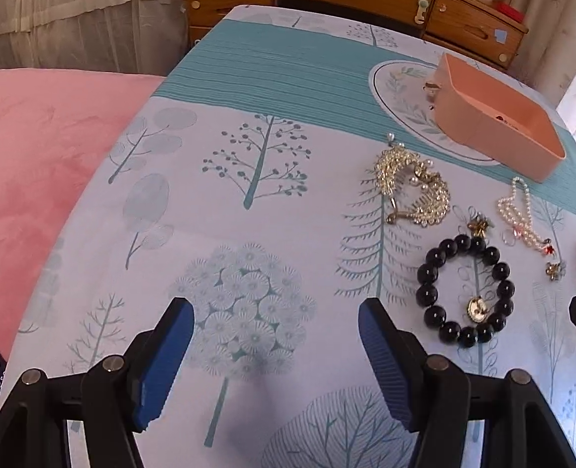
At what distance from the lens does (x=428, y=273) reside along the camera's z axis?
18.7 cm

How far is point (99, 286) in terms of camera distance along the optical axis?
173mm

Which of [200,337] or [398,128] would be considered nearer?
[200,337]

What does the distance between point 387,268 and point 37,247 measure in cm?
41.6

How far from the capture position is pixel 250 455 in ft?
0.443

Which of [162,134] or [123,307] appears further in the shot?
[162,134]

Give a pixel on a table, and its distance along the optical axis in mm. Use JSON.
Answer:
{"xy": [285, 54], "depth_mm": 332}

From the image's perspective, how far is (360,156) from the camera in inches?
9.85

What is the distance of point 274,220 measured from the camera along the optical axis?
0.692 feet

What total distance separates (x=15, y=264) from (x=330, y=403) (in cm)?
41.9

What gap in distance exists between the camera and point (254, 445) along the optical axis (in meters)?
0.138

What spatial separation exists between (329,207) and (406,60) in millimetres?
304

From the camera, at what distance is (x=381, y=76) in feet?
1.075

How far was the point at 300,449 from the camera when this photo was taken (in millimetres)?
139

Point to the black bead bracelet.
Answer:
(466, 290)

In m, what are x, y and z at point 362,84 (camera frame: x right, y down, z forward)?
(0.087, -0.169, 0.313)

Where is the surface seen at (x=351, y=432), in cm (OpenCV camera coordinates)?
(3.7, 11.4, 14.6)

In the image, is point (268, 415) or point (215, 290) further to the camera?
point (215, 290)

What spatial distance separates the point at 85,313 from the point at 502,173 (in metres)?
0.393
